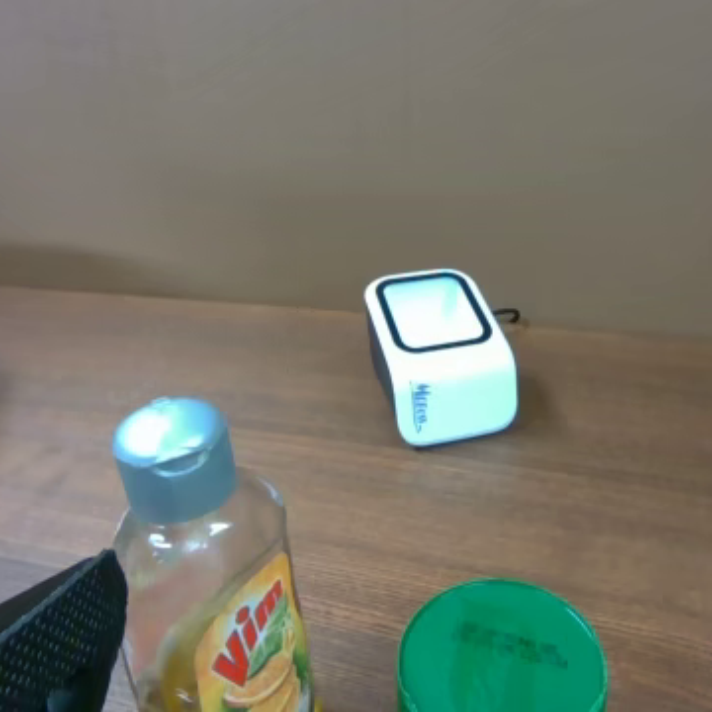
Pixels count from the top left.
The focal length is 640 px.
Is the green-lidded jar seen at (501, 653) less than 20 cm from where the fingers end?
Yes.

sideways move needed to align with the bottle seen at (214, 653)?
6.7 cm left.

Let me know the depth of the bottle seen at (214, 653).
About 19.2 cm.

vertical offset, wrist-cam image, gripper line to the bottle seen at (214, 653)
9.1 cm down.

